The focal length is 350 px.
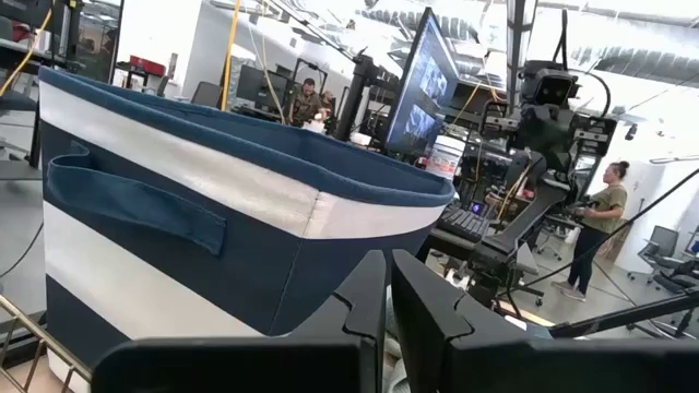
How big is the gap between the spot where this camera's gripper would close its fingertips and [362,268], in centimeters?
2.0

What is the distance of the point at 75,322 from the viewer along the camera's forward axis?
0.282 metres

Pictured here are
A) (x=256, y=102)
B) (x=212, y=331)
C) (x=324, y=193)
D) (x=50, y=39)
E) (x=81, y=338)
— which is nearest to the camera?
(x=324, y=193)

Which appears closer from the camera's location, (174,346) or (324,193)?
(174,346)

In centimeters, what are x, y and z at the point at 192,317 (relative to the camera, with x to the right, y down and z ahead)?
(-10.1, 7.4, 22.3)

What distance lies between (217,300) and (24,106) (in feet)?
10.624

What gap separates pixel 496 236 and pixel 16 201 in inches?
125.50

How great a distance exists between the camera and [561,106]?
0.525 m

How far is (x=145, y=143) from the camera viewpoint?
0.703ft

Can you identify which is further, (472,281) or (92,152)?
(472,281)

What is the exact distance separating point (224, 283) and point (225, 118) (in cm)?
32.3

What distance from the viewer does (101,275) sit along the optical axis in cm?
26.1

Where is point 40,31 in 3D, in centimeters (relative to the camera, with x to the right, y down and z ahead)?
(-201.1, -109.3, 226.9)

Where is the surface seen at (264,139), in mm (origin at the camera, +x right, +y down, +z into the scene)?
(-133, -93, 539)

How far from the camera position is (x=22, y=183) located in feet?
9.065

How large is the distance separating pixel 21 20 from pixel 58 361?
9.723ft

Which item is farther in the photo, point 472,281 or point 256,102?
point 256,102

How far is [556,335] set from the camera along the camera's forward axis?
69.7 centimetres

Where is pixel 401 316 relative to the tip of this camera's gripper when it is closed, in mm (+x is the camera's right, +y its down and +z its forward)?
(3, 11, -17)

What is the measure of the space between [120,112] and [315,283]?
0.525ft

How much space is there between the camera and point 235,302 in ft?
0.677

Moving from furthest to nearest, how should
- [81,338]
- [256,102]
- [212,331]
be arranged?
[256,102]
[81,338]
[212,331]

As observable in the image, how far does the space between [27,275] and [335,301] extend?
2430mm

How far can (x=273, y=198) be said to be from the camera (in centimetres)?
18.3

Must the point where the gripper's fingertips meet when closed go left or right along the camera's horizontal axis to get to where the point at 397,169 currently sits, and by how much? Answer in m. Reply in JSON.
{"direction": "right", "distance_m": 0.058}

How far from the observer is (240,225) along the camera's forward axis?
0.637ft

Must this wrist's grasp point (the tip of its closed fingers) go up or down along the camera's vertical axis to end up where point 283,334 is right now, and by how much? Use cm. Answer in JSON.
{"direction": "down", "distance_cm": 6.1}
